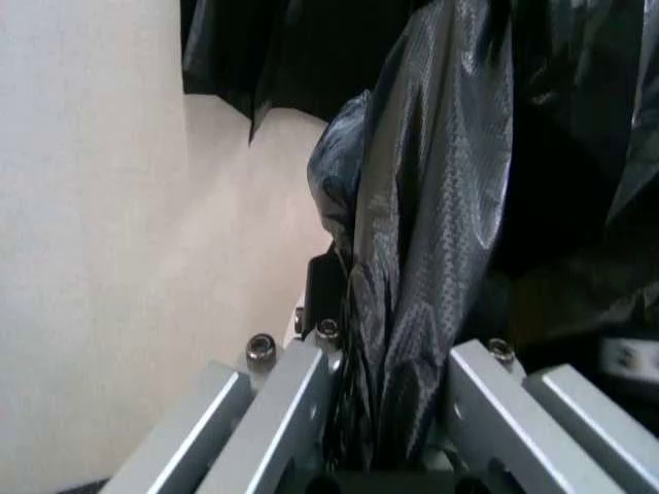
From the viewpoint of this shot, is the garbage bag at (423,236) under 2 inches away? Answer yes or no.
no
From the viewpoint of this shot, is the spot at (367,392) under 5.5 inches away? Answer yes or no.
yes
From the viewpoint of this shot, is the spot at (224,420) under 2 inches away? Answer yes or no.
no
